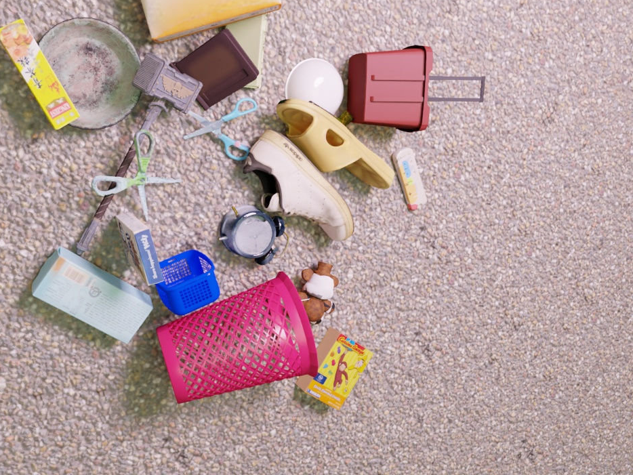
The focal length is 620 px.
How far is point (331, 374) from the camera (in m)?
1.152
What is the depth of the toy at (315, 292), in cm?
111.8
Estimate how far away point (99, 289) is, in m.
0.942
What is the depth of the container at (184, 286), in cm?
99.4
